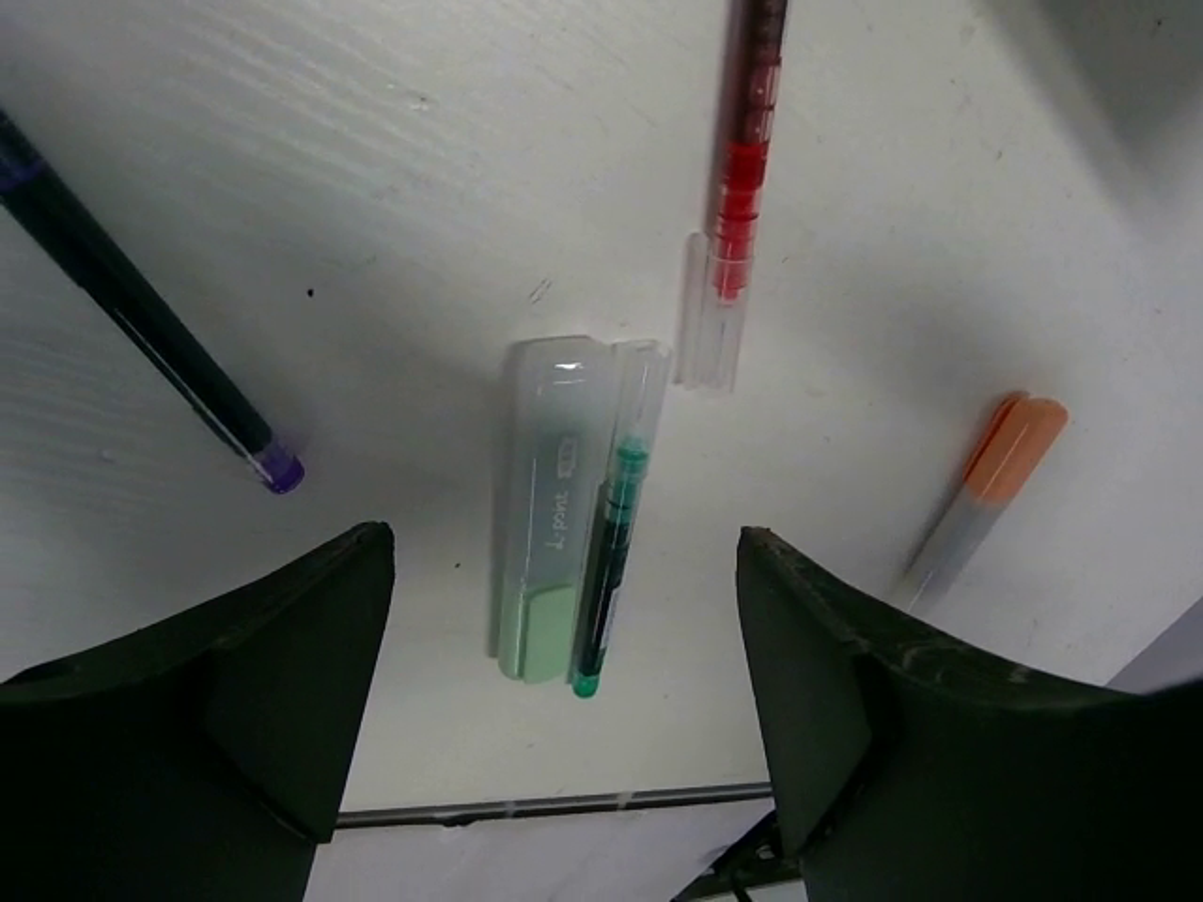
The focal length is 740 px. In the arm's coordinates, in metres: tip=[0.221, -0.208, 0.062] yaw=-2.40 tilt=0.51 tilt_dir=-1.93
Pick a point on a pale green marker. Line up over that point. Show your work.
Pale green marker: at (542, 545)
Where the gripper would land: (477, 415)
Gap right in the image ≈ 0.014 m
Gap up in the image ≈ -0.051 m
Image right, in the arm's axes = (cos(yaw), sin(yaw)) = (cos(-2.40), sin(-2.40)) = (-0.737, -0.675)
Image up, in the arm's axes = (-sin(yaw), cos(yaw)) = (0.675, -0.737)
Move = gap right × image right + gap up × image up = 0.014 × (-0.737, -0.675) + (-0.051) × (0.675, -0.737) = (-0.045, 0.028) m
Target = tip + move = (0.221, -0.208) + (-0.045, 0.028) = (0.176, -0.180) m
Length of the move = √((-0.045)² + 0.028²) = 0.053 m
Already lined up (within 0.02 m)? 0.053 ≥ 0.02, so no
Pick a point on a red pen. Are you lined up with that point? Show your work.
Red pen: at (743, 170)
Where the gripper would land: (477, 415)
Gap right in the image ≈ 0.065 m
Gap up in the image ≈ 0.055 m
Image right, in the arm's axes = (cos(yaw), sin(yaw)) = (cos(-2.40), sin(-2.40)) = (-0.737, -0.675)
Image up, in the arm's axes = (-sin(yaw), cos(yaw)) = (0.675, -0.737)
Move = gap right × image right + gap up × image up = 0.065 × (-0.737, -0.675) + 0.055 × (0.675, -0.737) = (-0.011, -0.084) m
Target = tip + move = (0.221, -0.208) + (-0.011, -0.084) = (0.210, -0.292) m
Length of the move = √((-0.011)² + (-0.084)²) = 0.085 m
Lined up (within 0.02 m)? 0.085 ≥ 0.02, so no
